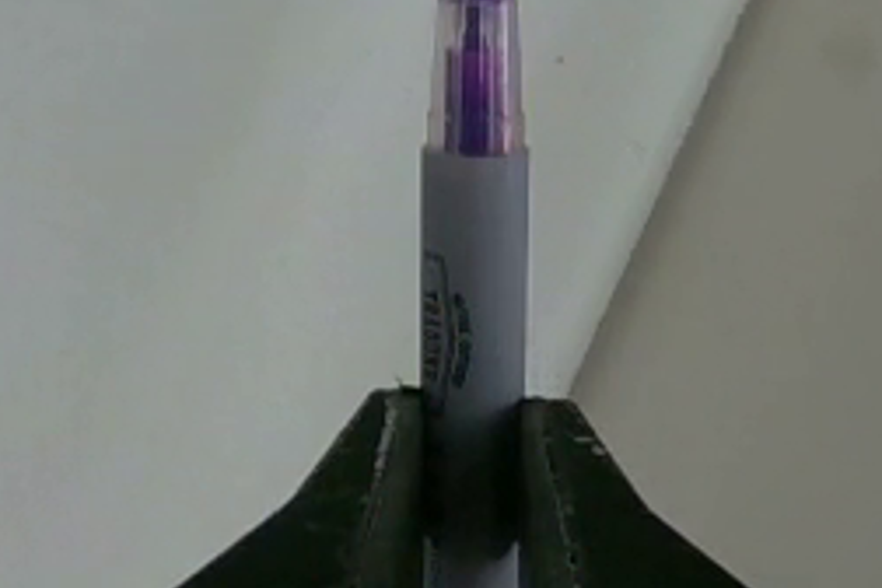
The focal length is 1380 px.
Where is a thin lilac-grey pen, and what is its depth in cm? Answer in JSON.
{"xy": [474, 141], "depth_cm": 13.7}
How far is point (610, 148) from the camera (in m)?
0.638
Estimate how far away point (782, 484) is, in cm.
65.4
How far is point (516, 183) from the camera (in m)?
0.140
